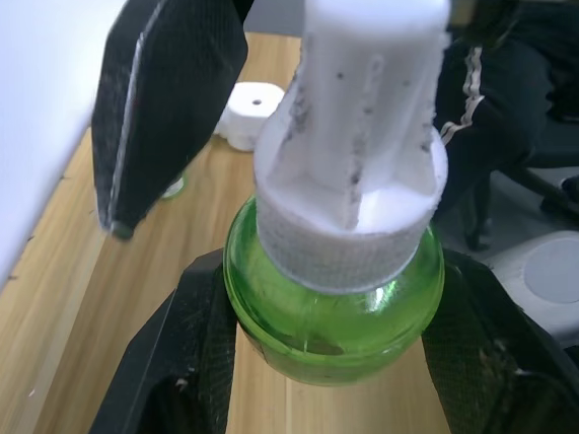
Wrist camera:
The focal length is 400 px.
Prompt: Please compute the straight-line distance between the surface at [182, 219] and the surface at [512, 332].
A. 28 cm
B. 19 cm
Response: A.

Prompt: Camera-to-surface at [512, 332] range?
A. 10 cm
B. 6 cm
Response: B.

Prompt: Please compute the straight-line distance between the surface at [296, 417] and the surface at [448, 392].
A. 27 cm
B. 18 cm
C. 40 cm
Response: B.

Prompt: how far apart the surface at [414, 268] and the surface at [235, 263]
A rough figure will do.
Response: 3 cm

